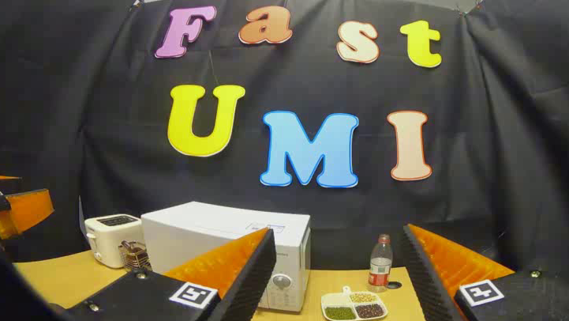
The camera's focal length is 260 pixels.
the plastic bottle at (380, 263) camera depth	63 centimetres.
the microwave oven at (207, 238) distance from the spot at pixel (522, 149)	104 centimetres.
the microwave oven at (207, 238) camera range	55 centimetres.
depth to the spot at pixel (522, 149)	60 centimetres.
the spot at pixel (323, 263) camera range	86 centimetres.
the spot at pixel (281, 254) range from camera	52 centimetres.
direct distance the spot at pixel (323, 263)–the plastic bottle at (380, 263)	28 centimetres.
